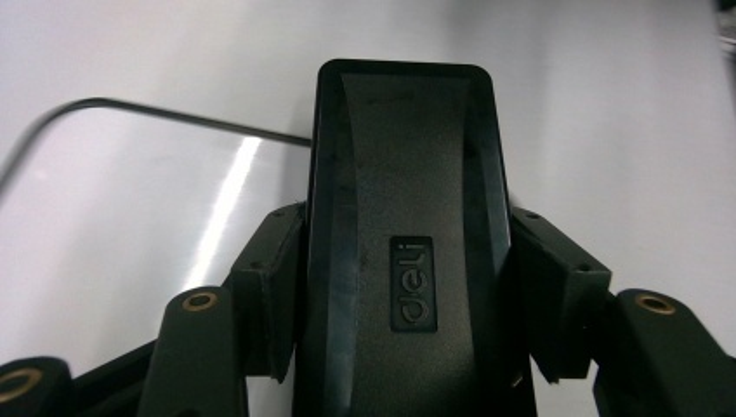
(1) Estimate how far from the lens the glossy board seen at (131, 190) is. I need it in cm. Don't use digits.
Solution: Twelve centimetres.
(2) Has the eraser seen at (403, 226) got more than 20 centimetres of space between it and the camera?
Solution: No.
(3) What distance separates the glossy board seen at (131, 190) from the eraser seen at (403, 226), in cm? Don't use digits.
Solution: Nine centimetres.
(4) is point (188, 247) closer than 6 centimetres to the camera
Solution: No.
